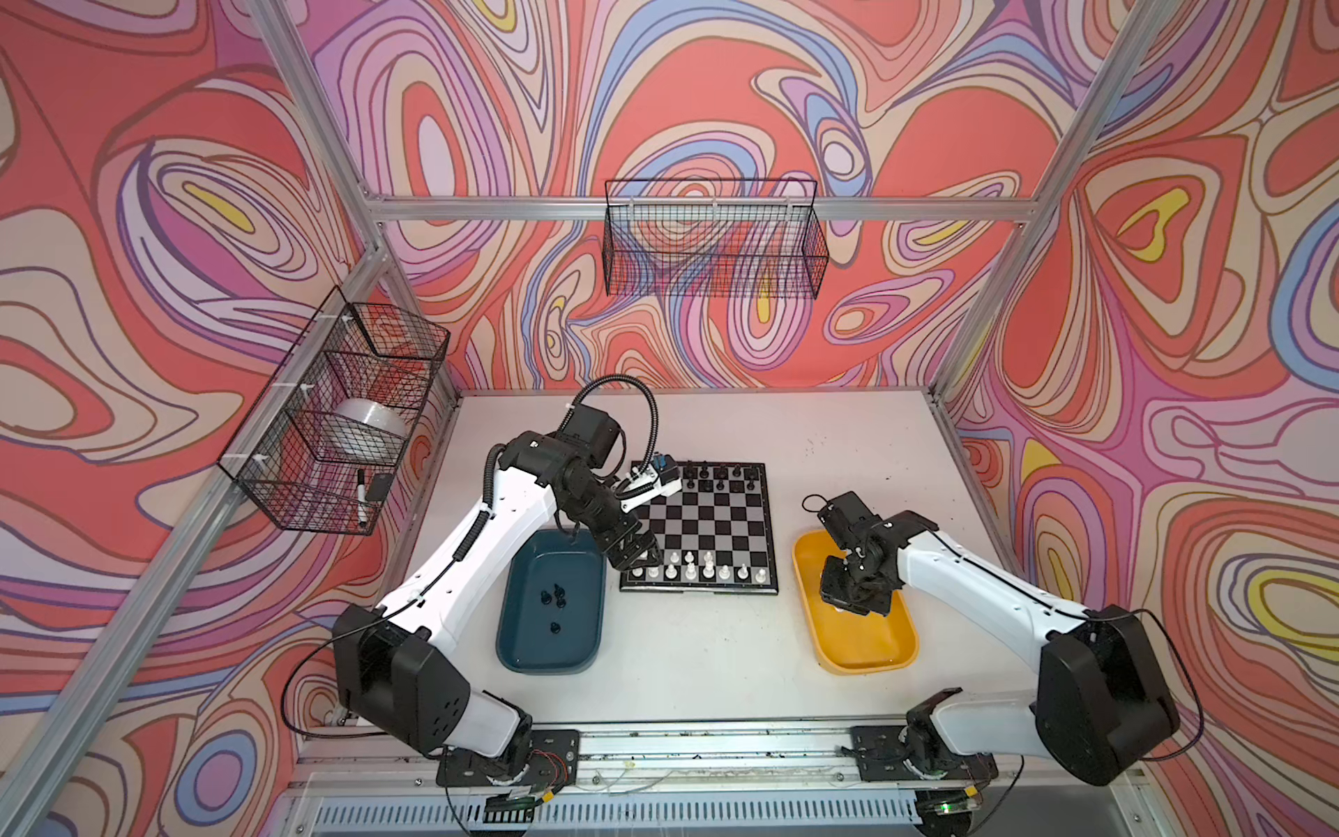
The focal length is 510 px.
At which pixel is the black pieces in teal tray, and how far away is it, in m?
(560, 597), 0.892 m
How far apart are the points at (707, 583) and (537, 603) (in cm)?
30.1
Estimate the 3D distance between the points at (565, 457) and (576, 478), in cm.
3.0
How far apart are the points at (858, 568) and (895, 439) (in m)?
0.554
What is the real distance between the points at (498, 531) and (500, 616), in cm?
40.8
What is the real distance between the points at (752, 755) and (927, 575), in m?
0.410
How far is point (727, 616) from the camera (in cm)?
89.7
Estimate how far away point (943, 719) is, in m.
0.633
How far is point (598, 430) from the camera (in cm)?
63.0
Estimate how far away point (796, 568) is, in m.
0.883
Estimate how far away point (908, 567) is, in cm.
59.2
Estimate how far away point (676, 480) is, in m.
0.699
